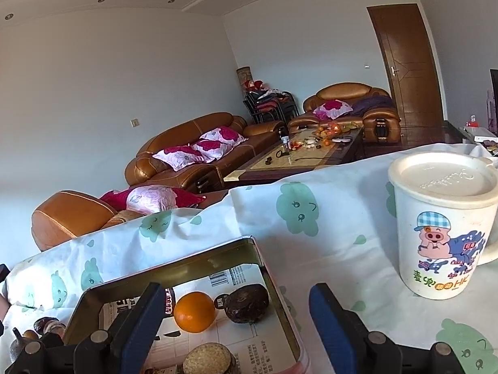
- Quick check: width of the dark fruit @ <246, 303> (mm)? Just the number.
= 39
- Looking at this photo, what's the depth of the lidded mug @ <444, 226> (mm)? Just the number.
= 115
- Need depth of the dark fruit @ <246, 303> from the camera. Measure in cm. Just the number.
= 19.1
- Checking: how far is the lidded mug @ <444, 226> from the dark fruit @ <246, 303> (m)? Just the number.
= 0.157
